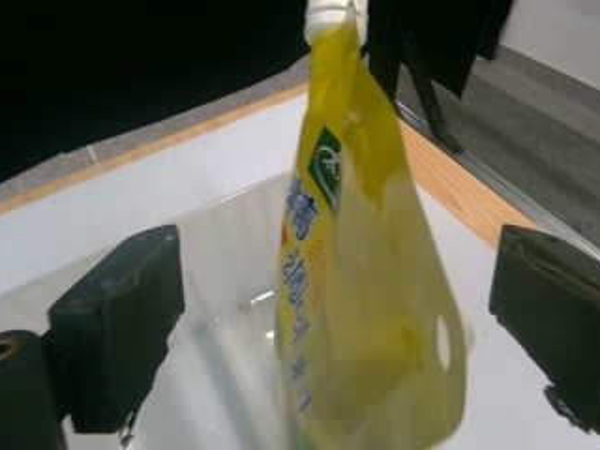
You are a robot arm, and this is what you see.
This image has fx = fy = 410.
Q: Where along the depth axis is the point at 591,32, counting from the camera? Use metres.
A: 1.29
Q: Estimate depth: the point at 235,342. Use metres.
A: 0.26
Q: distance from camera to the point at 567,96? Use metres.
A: 1.44
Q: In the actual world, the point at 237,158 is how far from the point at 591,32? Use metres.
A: 1.45
